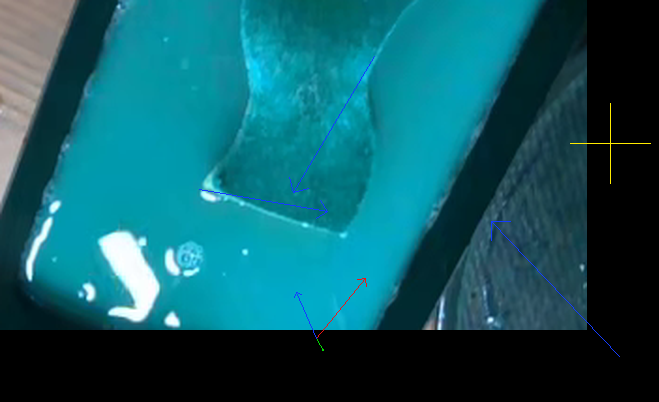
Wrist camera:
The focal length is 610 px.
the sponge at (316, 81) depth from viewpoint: 25.7 centimetres
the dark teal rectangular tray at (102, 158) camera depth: 28.1 centimetres
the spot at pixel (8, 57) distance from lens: 27.7 centimetres
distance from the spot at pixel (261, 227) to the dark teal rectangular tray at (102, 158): 8.1 centimetres
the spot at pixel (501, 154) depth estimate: 27.0 centimetres
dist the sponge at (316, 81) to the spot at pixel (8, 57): 14.2 centimetres
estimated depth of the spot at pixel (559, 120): 28.9 centimetres
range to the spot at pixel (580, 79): 28.4 centimetres
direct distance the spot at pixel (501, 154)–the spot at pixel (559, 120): 4.2 centimetres
